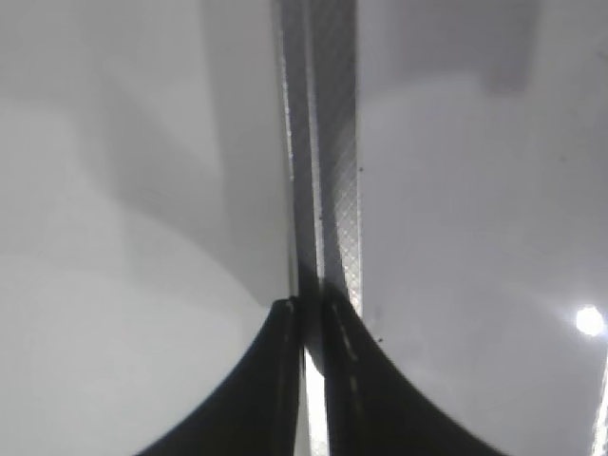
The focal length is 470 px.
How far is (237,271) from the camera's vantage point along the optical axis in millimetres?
120

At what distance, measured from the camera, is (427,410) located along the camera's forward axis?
2.86 inches

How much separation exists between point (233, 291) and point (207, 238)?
1.6 centimetres

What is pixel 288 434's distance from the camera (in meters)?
0.065

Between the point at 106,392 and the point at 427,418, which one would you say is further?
the point at 106,392

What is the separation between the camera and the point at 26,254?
11.2 cm

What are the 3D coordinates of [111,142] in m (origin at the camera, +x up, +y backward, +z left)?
(0.015, -0.105, 0.043)

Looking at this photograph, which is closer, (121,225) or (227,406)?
(227,406)

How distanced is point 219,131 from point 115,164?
0.081 feet

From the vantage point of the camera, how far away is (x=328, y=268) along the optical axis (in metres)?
0.117

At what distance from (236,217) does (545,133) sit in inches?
2.98

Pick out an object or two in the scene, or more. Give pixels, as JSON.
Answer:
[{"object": "frame strip", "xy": [332, 142]}]

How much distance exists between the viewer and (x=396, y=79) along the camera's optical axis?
0.330 ft

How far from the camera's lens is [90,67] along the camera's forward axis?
0.323 ft

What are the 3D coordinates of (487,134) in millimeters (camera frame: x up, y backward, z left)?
(18, -108, -42)

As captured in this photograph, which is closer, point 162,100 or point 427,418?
point 427,418

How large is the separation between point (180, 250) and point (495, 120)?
8.1 cm

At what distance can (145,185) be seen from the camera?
10.9 cm
